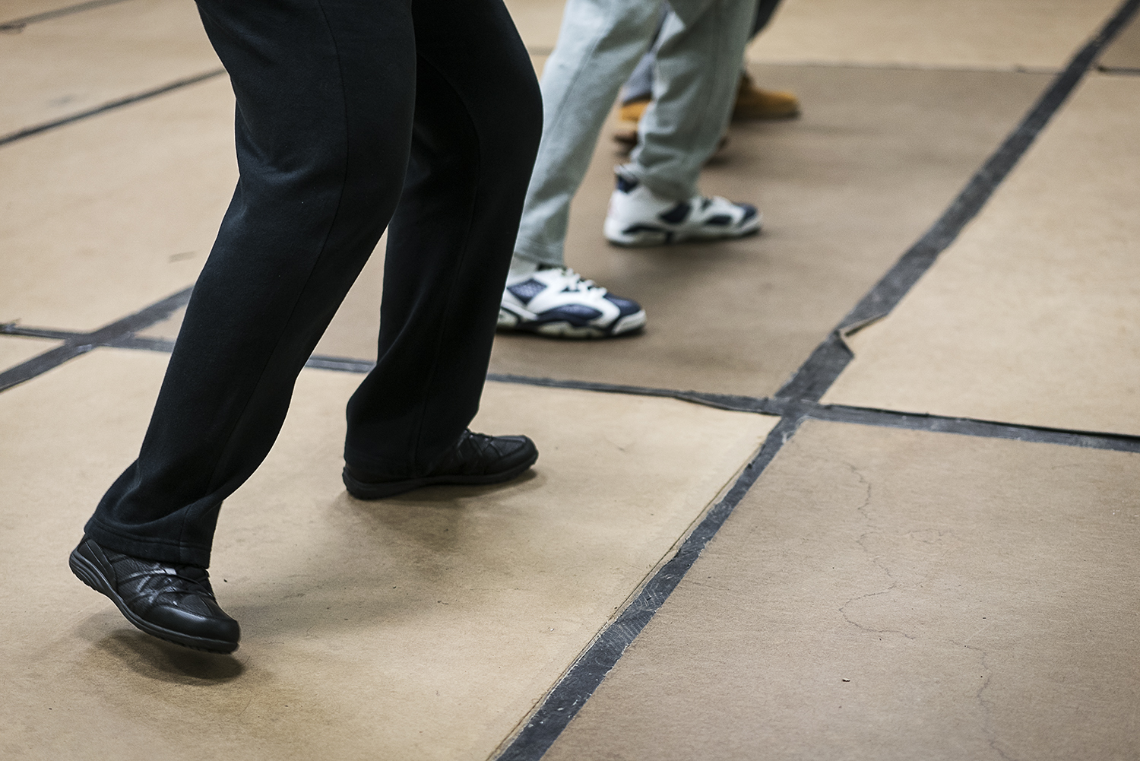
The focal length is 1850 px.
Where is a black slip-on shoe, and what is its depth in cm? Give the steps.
Pixel: (456, 467)
Edges: (349, 489), (536, 448)
Apparent size = sqrt((536 - 349)**2 + (489 - 448)**2) = 191 px
Physical size ~ 26.2 cm
Distance from the camera = focal length * physical size / apparent size = 1850 * 26.2 / 191 = 253.8 cm
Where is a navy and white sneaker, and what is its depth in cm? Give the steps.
Pixel: (672, 217)
Edges: (609, 212), (759, 223)
Apparent size = sqrt((759 - 609)**2 + (223 - 212)**2) = 150 px
Physical size ~ 28.3 cm
Distance from the camera = focal length * physical size / apparent size = 1850 * 28.3 / 150 = 349.0 cm
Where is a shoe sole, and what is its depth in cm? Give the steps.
Pixel: (430, 482)
Edges: (350, 491), (537, 459)
Apparent size = sqrt((537 - 350)**2 + (491 - 459)**2) = 190 px
Physical size ~ 25.6 cm
Distance from the camera = focal length * physical size / apparent size = 1850 * 25.6 / 190 = 249.3 cm
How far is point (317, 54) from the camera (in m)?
2.030
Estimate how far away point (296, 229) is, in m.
2.075
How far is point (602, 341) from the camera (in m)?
3.031
